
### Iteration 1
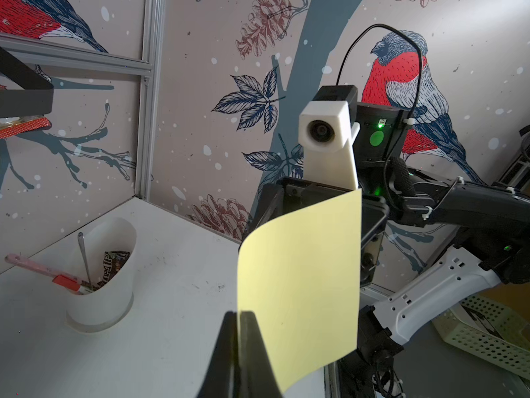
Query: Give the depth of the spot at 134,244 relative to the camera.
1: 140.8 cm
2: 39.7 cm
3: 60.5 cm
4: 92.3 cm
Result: 2
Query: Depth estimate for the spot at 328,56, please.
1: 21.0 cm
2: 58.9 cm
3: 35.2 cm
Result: 2
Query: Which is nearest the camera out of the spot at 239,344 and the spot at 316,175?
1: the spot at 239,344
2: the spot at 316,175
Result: 1
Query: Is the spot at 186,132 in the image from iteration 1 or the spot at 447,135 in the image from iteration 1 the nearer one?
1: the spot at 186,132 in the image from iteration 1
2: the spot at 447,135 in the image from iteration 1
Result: 2

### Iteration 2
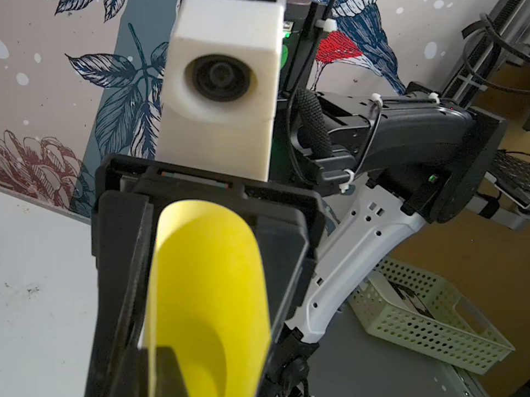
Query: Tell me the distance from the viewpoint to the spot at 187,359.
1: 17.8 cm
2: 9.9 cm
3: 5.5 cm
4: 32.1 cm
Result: 2
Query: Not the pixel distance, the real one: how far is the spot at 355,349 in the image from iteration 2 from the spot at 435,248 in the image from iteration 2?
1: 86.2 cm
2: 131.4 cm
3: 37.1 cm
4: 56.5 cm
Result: 3

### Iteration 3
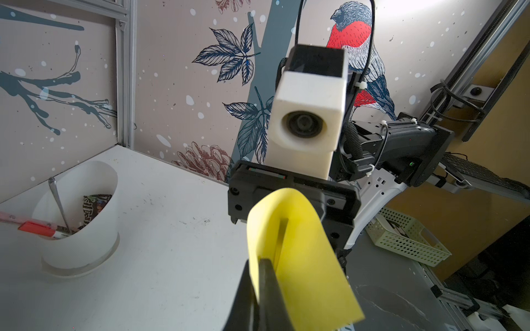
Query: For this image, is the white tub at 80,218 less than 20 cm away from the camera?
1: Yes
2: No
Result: 2

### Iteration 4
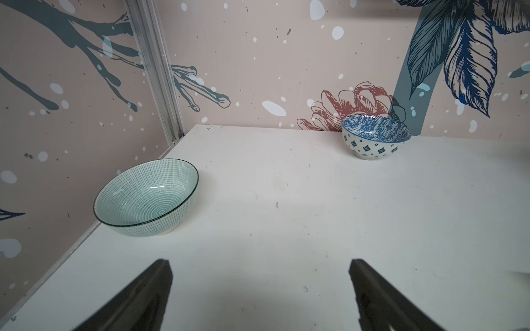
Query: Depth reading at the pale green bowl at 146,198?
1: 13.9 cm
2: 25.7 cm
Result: 2
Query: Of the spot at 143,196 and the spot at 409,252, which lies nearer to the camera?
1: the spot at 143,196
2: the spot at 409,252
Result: 2
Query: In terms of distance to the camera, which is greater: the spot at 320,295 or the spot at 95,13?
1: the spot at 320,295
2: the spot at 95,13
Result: 2
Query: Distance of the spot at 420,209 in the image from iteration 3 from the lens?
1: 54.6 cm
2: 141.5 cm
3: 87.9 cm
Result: 3
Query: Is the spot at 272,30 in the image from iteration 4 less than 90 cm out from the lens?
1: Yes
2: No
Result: 1
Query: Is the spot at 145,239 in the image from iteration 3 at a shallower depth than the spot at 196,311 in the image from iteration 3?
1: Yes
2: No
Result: 2
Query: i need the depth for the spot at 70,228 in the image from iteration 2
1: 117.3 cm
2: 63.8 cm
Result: 2
